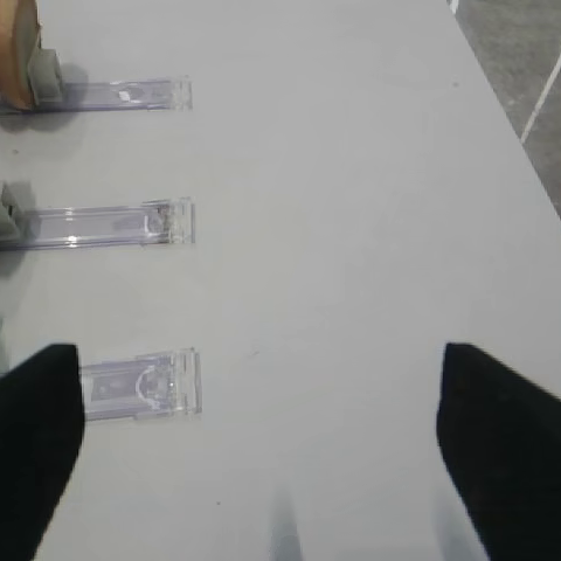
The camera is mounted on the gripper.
How much approach distance remains between the fingertips and the placed bun located at (11, 28)? Use a full sentence.
Answer: The approach-axis offset between the TCP and the placed bun located at (11, 28) is 34 centimetres.
Aligning with the placed bun located at (11, 28). Lateral correction? Vertical correction? Use a full sentence.
Answer: Pointing the fingers straight at the placed bun located at (11, 28) calls for a shift of 18 centimetres left and 7 centimetres up.
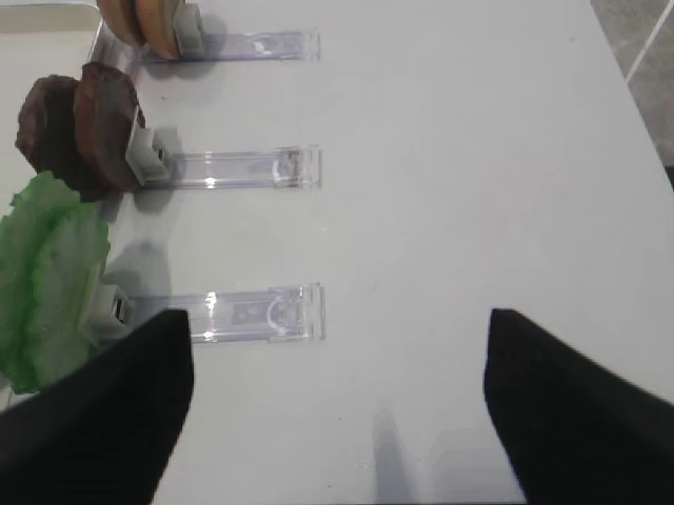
How much approach distance remains between the fingertips and the placed bun located at (122, 18)? Use a full sentence.
Answer: The approach-axis offset between the TCP and the placed bun located at (122, 18) is 34 centimetres.
Aligning with the placed bun located at (122, 18). Lateral correction? Vertical correction? Use a full sentence.
Answer: Pointing the fingers straight at the placed bun located at (122, 18) calls for a shift of 17 centimetres left and 8 centimetres up.
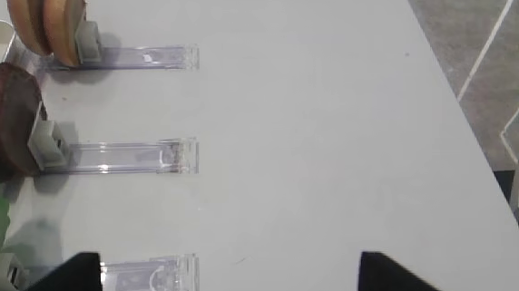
How much approach distance remains between the fingertips and the placed bun located at (63, 7)? Use a full sentence.
Answer: The approach-axis offset between the TCP and the placed bun located at (63, 7) is 34 centimetres.
Aligning with the placed bun located at (63, 7). Lateral correction? Vertical correction? Use a full sentence.
Answer: Pointing the fingers straight at the placed bun located at (63, 7) calls for a shift of 15 centimetres left and 7 centimetres up.
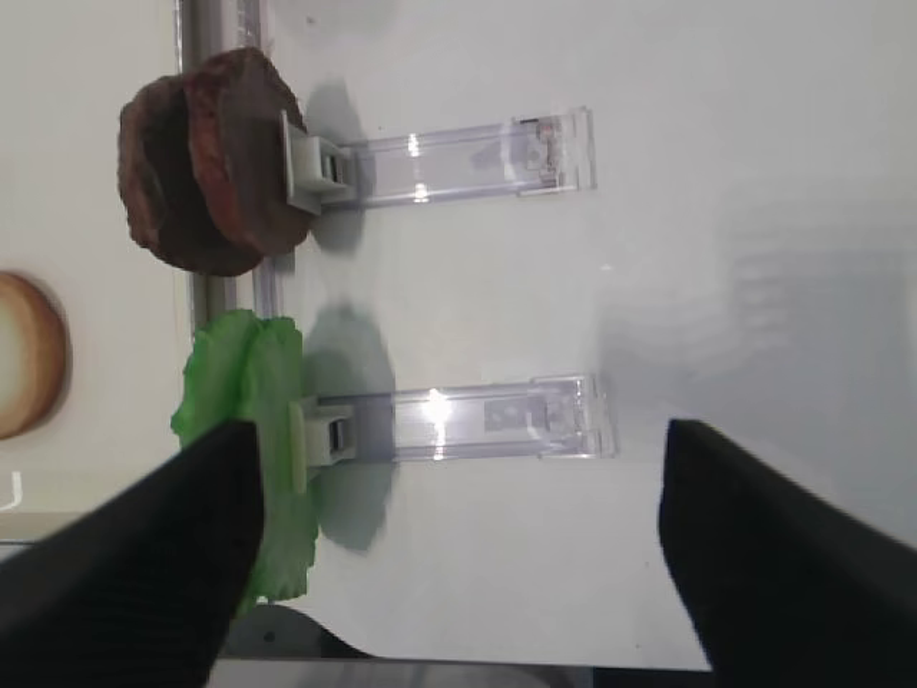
How much approach distance remains between the fingertips and the placed bun located at (33, 340)? Use a full sentence.
Answer: The approach-axis offset between the TCP and the placed bun located at (33, 340) is 24 centimetres.
